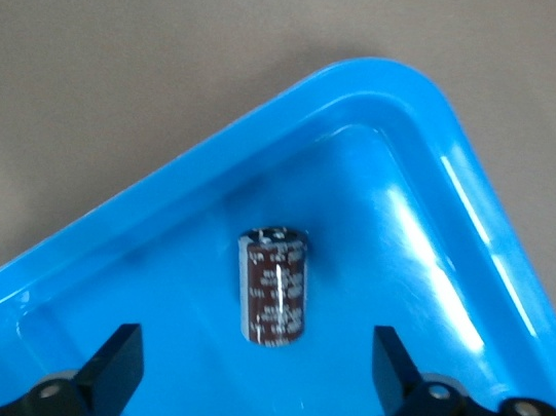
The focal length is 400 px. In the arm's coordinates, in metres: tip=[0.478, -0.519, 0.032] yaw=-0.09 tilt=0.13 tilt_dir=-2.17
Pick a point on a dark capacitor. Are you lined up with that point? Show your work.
Dark capacitor: at (275, 285)
Where the gripper would land: (259, 338)
Error right in the image ≈ 0.008 m
Error up in the image ≈ 0.025 m
Image right, in the arm's axes = (cos(yaw), sin(yaw)) = (cos(-0.09), sin(-0.09)) = (0.996, -0.090)
Image up, in the arm's axes = (-sin(yaw), cos(yaw)) = (0.090, 0.996)
Move = error right * image right + error up * image up = 0.008 * (0.996, -0.090) + 0.025 * (0.090, 0.996) = (0.010, 0.024) m
New position = tip + move = (0.478, -0.519) + (0.010, 0.024) = (0.488, -0.495) m
Length of the move = sqrt(0.010^2 + 0.024^2) = 0.026 m
Lined up (within 0.02 m)? 0.026 >= 0.02, so no
